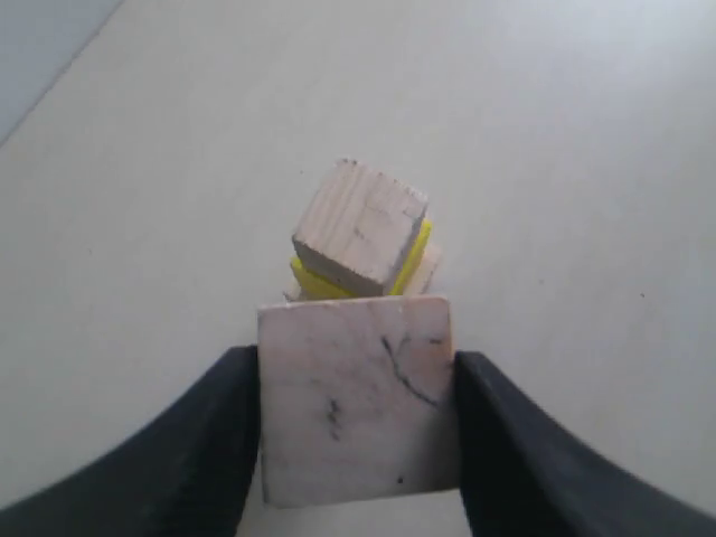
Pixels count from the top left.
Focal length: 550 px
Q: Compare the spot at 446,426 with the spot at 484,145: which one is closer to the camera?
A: the spot at 446,426
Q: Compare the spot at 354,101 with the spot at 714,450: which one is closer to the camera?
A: the spot at 714,450
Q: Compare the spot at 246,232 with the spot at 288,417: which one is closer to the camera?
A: the spot at 288,417
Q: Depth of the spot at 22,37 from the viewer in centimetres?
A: around 44.8 centimeters
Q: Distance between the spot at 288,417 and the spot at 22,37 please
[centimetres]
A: around 47.1 centimeters
